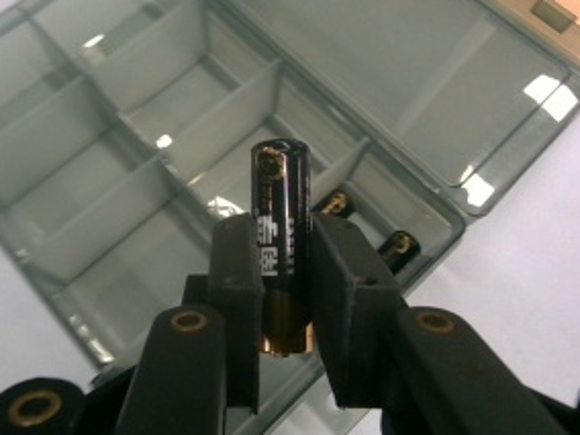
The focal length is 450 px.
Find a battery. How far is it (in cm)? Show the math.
Position in the image: (278, 156)
Endpoints: (280, 139), (282, 354)
Apparent size = sqrt((282 - 280)^2 + (354 - 139)^2) = 215 px
True size: about 4.9 cm
Depth = focal length * true size / apparent size = 450 * 4.9 / 215 = 10.3 cm
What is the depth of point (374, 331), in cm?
7.5
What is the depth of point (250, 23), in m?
0.192
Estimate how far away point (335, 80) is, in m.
0.221
